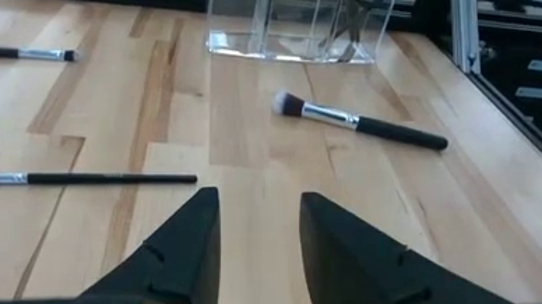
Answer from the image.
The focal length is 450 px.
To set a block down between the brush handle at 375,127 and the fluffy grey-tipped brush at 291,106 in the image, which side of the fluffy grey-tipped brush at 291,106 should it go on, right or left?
Right.

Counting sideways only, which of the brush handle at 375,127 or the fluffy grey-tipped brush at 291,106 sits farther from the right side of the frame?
The fluffy grey-tipped brush.

